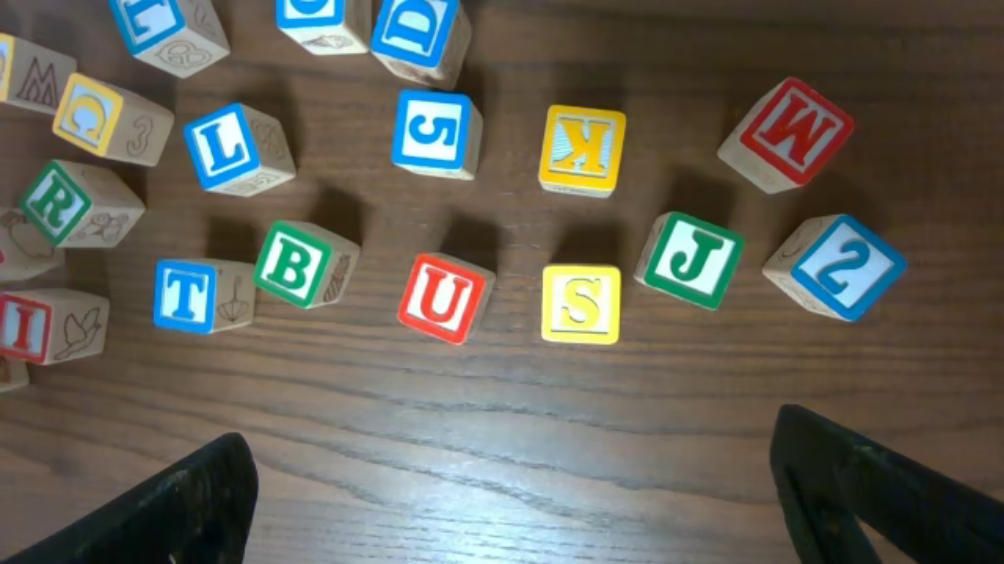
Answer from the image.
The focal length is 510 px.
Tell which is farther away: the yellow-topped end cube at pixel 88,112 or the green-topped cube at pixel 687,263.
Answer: yellow-topped end cube
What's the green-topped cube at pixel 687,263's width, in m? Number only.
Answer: 0.033
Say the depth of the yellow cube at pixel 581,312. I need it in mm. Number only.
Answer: 199
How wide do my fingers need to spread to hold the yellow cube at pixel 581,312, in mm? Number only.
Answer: 29
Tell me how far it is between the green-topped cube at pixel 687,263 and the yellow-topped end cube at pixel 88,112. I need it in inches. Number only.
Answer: 10.5
